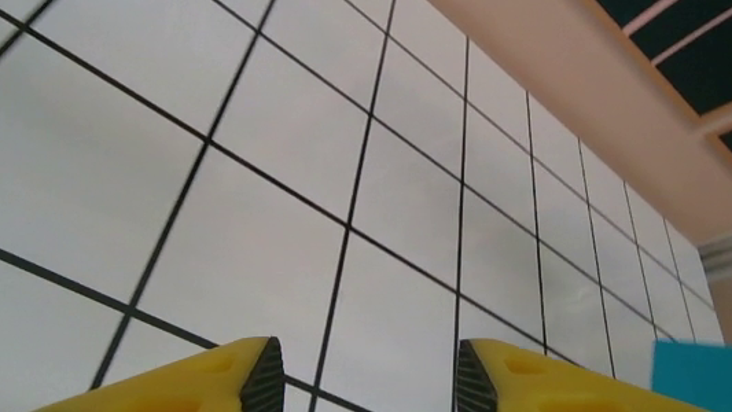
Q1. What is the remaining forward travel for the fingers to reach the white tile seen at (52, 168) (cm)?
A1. ~13.8 centimetres

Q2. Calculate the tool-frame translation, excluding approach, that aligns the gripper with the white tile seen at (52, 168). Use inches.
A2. Left 5.3 inches; down 1.3 inches

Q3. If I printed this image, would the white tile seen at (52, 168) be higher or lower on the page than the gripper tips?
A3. Higher

